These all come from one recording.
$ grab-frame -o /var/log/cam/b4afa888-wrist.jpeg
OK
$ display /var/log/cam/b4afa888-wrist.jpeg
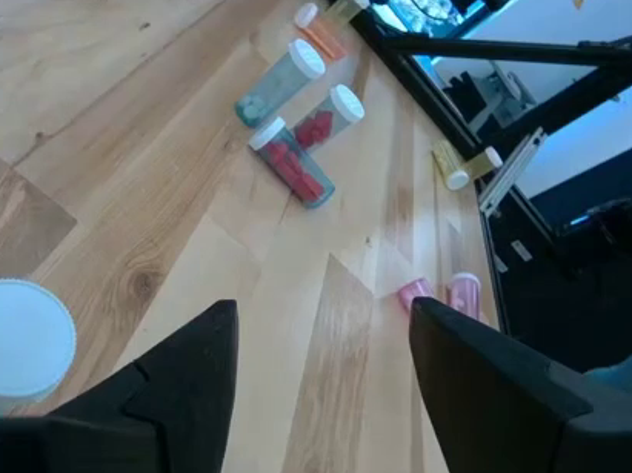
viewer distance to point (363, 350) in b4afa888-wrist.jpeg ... 30.9 centimeters
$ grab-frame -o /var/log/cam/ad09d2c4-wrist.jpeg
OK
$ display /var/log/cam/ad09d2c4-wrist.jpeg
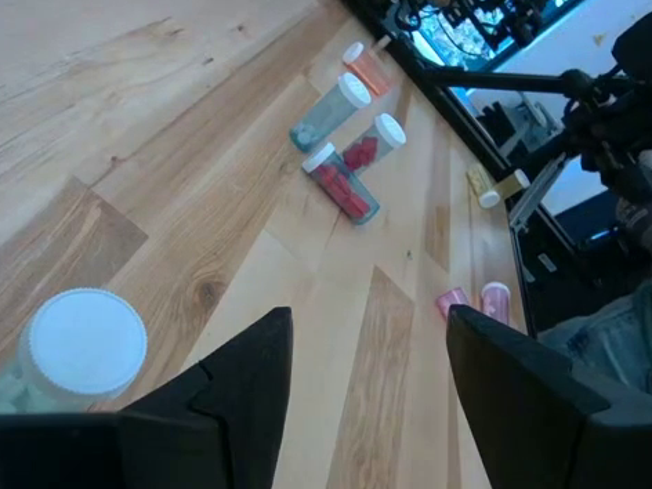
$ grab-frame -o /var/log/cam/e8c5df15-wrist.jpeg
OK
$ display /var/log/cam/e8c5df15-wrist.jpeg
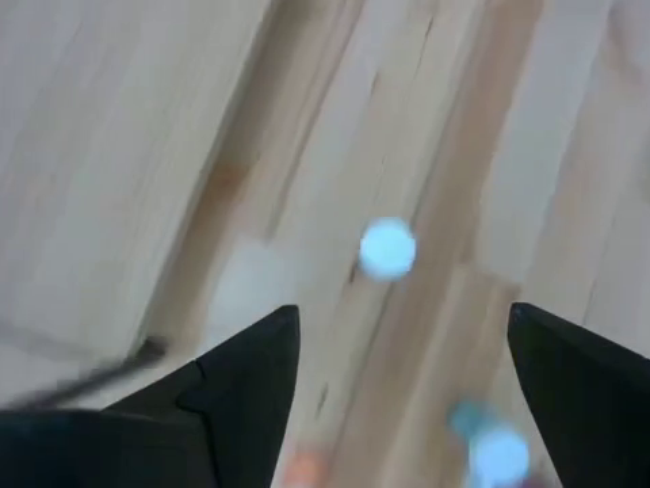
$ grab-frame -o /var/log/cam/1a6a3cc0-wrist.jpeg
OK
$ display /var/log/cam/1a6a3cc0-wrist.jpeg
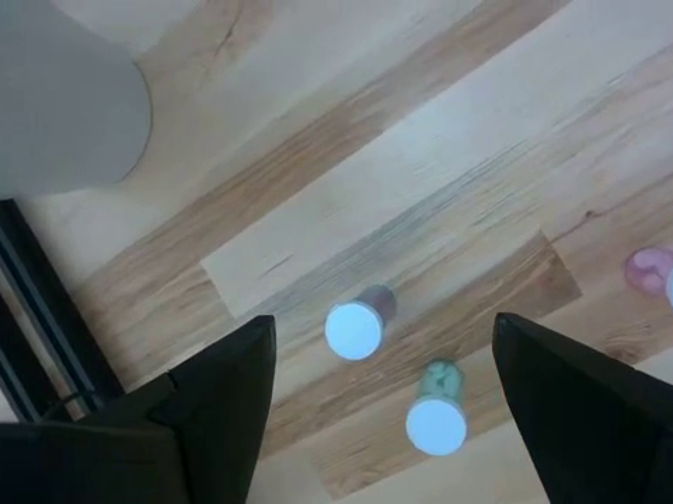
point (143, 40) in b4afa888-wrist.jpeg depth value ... 29.4 centimeters
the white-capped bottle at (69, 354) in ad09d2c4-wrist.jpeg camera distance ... 9.9 centimeters
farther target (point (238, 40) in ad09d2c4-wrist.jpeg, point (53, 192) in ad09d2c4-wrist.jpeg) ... point (238, 40) in ad09d2c4-wrist.jpeg
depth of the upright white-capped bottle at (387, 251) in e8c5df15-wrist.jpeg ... 20.2 centimeters
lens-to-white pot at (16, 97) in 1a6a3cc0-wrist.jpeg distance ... 19.5 centimeters
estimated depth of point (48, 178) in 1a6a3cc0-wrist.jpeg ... 24.0 centimeters
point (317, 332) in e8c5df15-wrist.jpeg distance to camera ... 26.1 centimeters
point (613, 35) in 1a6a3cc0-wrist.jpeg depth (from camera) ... 22.0 centimeters
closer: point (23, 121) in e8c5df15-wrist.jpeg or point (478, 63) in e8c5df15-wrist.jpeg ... point (23, 121) in e8c5df15-wrist.jpeg
